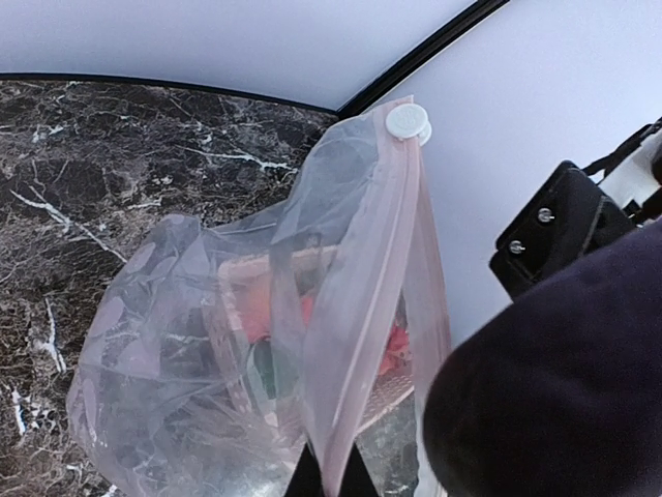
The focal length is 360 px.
Depth of the spot at (63, 257) from the viewer? Measure in meters. Answer: approx. 0.289m
Depth of the spot at (318, 445) from the viewer? Measure in meters. Answer: approx. 0.074m
Depth of the spot at (525, 235) from the viewer? Measure in meters. Answer: approx. 0.150m
Depth of the spot at (27, 372) from the viewer? Measure in meters. Answer: approx. 0.225m
Depth of the spot at (83, 271) from the viewer? Measure in meters. Answer: approx. 0.299m
Depth of the spot at (113, 68) from the viewer? Measure in meters. Answer: approx. 0.409m
How much distance separates the camera from the spot at (32, 267)? Measure in meters. Answer: approx. 0.262m
What's the as-the-crow-flies distance from the spot at (32, 267) to the spot at (27, 372)? Measure in meters. Answer: approx. 0.100m
